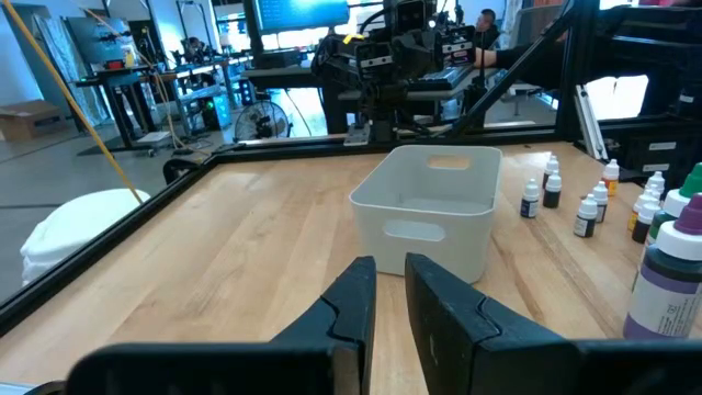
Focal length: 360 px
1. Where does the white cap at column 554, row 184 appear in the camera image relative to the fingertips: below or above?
above
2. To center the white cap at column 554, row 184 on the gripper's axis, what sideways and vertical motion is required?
25.0 cm right, then 8.1 cm down
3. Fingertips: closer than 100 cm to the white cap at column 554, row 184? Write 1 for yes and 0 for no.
1
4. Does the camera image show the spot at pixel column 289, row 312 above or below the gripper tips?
below
